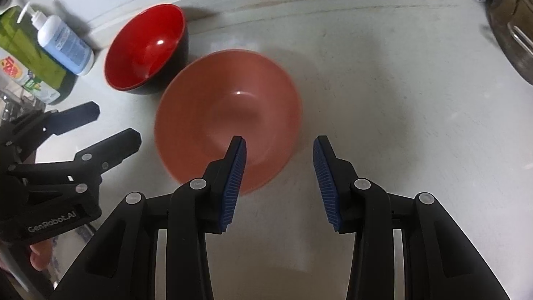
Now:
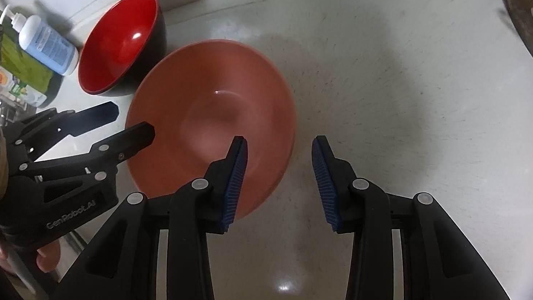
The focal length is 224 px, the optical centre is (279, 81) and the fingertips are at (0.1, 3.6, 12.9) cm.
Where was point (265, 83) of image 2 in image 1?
[279, 85]
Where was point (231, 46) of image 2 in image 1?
[249, 55]
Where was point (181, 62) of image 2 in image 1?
[206, 66]
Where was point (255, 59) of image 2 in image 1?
[270, 66]
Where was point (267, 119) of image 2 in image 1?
[279, 117]
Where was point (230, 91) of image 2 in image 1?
[249, 92]
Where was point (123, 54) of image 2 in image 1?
[147, 58]
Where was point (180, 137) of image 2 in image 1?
[203, 132]
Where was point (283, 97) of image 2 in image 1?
[293, 98]
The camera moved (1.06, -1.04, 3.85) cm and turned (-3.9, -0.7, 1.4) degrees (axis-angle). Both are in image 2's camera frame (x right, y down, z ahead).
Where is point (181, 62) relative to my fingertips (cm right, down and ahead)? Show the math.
Match in image 1: (206, 66)
Lens distortion: too large to triangulate
Depth ≈ 16.1 cm
Right of the camera ≈ -7.6 cm
Down from the camera ≈ -1.5 cm
Offset = (right, down, depth) - fingertips = (-7.6, -1.5, 16.1) - (0.1, 3.6, 12.9) = (-7.7, -5.1, 3.2) cm
Is that point where the fingertips would close? no
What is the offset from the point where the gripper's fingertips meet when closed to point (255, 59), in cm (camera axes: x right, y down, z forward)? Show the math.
Match in image 1: (270, 66)
Lens distortion: small
Without the rotation = (270, 66) rotated by (3.9, 0.7, -1.4) degrees = (272, 51)
Disparity in x = 272 - 255 = 17 px
Pixels from centre = 272 - 279 = -7 px
Depth = (focal length × move right - pixels from centre × move ahead) / disparity = (224 × 1.06 - (-7) × 3.85) / 17 = (237.44 - (-26.95)) / 17 = 264.39 / 17 = 15.6 cm
Right of the camera = (x - centre x) × depth / focal length = (255 - 279) × 15.6 / 224 = -1.7 cm
Down from the camera = (y - centre y) × depth / focal length = (59 - 81) × 15.6 / 224 = -1.5 cm
Offset = (right, down, depth) - fingertips = (-1.7, -1.5, 15.6) - (0.1, 3.6, 12.9) = (-1.8, -5.1, 2.7) cm
Is that point where the fingertips would close? no
